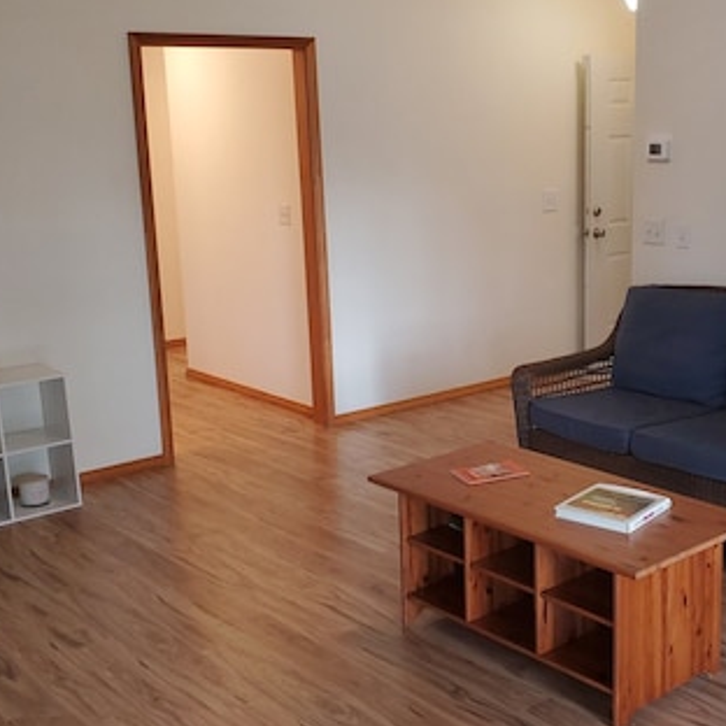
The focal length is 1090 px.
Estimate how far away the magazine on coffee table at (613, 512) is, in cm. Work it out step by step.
Endpoints: (554, 514), (672, 501)
True size ≈ 34.0 cm
Apparent size = √((672 − 554)² + (514 − 501)²) = 119 px
Depth = focal length × true size / apparent size = 1090 × 34.0 / 119 = 311.4 cm
